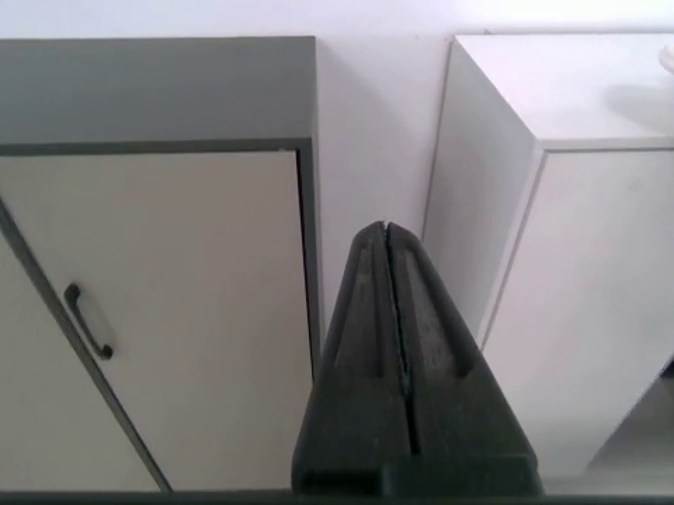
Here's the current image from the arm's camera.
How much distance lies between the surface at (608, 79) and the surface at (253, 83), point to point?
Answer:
About 31.9 centimetres.
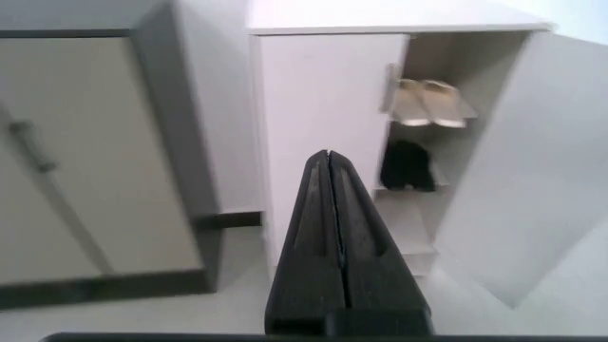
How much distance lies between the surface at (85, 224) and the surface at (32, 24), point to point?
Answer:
About 40.4 centimetres.
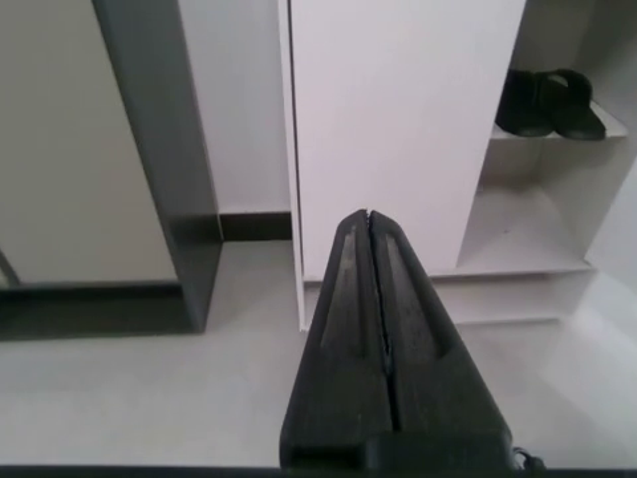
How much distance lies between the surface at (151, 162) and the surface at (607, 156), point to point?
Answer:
About 62.9 centimetres.
